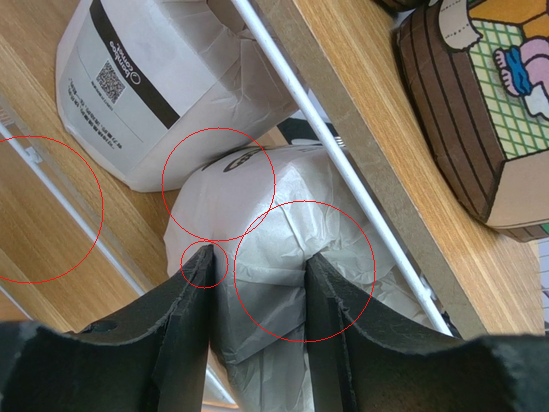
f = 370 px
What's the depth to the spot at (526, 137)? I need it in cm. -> 10.7
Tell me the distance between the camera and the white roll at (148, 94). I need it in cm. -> 15.6
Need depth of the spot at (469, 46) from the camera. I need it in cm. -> 11.0
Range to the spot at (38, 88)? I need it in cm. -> 20.3
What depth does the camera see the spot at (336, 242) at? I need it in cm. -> 13.0
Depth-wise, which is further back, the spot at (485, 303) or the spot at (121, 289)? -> spot at (121, 289)
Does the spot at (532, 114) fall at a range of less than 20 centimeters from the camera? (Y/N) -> Y.
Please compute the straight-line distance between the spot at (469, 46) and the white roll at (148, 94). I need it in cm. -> 12.0
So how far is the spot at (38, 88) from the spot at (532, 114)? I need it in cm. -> 23.0
